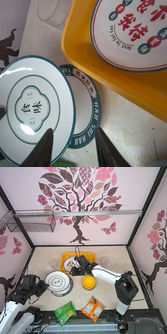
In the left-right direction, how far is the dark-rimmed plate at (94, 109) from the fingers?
Right 5 cm
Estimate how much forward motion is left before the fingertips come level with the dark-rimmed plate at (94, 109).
10 cm
